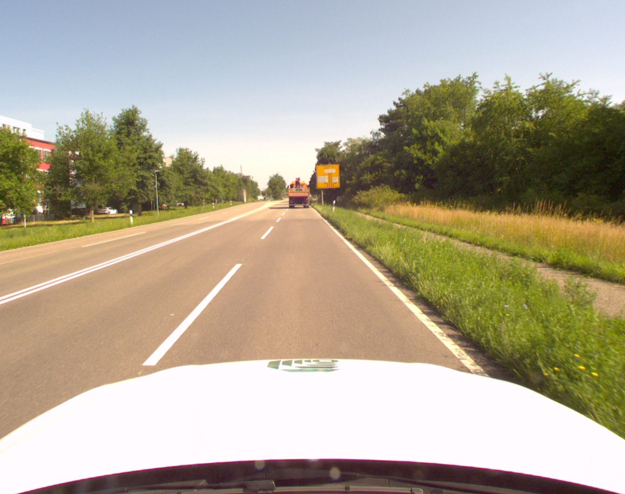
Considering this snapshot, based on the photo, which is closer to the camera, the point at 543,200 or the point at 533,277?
the point at 533,277

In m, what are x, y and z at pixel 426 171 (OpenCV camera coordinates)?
(11.20, -7.46, 43.03)

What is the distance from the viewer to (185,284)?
25.6 ft

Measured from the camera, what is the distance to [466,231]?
16.3m

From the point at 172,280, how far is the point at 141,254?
4.50m

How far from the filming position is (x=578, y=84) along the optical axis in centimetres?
2816

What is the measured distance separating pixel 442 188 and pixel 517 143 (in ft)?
24.3

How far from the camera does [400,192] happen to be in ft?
145

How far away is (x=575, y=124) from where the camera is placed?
29205mm

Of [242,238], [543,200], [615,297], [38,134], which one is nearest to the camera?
[615,297]

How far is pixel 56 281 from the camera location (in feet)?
26.8

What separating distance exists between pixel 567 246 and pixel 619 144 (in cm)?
1838

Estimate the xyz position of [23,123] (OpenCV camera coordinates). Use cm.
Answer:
(-4789, -2006, 6830)

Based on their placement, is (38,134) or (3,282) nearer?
(3,282)

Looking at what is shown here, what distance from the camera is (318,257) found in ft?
36.3

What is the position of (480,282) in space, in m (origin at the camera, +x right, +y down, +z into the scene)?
(2.26, 0.45, 6.09)

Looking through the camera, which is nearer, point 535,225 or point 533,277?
point 533,277

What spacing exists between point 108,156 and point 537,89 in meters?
37.0

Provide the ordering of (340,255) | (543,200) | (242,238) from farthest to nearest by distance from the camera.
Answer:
(543,200) > (242,238) > (340,255)

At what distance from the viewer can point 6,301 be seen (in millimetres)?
6682

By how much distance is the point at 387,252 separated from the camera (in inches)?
390

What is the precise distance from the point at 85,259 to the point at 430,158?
120 feet

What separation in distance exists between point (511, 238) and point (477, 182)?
960 inches
